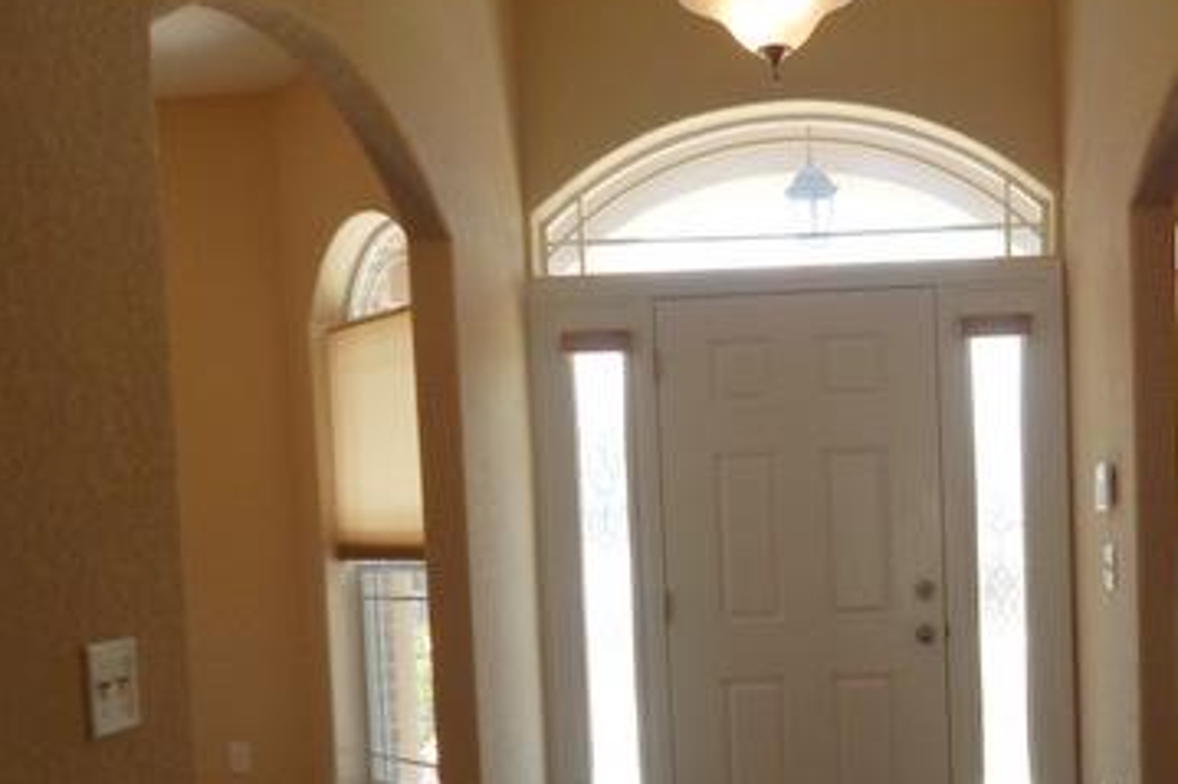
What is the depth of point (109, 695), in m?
1.685
